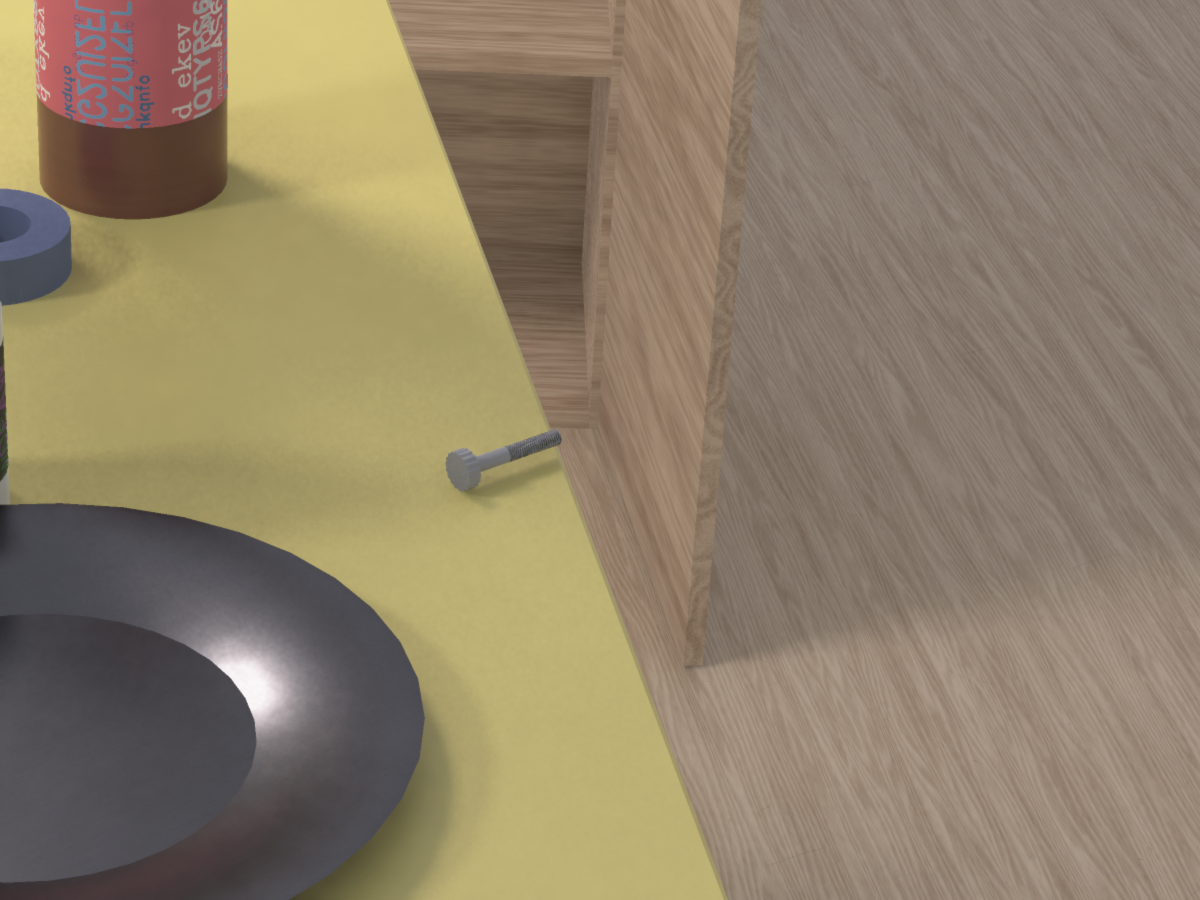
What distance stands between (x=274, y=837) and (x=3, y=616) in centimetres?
15.3

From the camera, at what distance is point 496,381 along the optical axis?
121.0cm

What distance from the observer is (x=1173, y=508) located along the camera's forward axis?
101.30 inches

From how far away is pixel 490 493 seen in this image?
1.142 meters

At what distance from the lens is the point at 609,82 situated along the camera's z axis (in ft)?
8.174

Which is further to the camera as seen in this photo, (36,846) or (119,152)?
(119,152)

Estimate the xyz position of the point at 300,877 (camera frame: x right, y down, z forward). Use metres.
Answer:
(-0.085, 0.121, 0.932)

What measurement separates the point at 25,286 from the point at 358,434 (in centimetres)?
15.7

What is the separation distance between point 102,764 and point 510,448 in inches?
8.75

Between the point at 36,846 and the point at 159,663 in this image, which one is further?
the point at 159,663

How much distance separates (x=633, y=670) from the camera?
3.459 feet

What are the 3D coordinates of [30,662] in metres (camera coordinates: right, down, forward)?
(-0.179, 0.067, 1.032)

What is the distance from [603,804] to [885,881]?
118.2 centimetres

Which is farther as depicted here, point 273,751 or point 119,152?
point 119,152

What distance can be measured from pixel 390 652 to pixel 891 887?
45.73 inches

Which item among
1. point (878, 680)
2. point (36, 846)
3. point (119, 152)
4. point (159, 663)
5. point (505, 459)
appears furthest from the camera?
point (878, 680)

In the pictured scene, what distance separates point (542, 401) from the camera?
263.2cm

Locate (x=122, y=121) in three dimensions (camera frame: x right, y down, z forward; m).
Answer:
(-0.187, -0.128, 1.283)

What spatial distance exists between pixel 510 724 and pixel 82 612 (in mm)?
146

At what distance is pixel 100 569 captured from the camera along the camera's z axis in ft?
3.506

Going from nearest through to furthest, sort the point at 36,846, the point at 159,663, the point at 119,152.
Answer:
the point at 36,846
the point at 159,663
the point at 119,152

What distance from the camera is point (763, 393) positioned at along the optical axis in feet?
8.833

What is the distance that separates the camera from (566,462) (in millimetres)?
2580
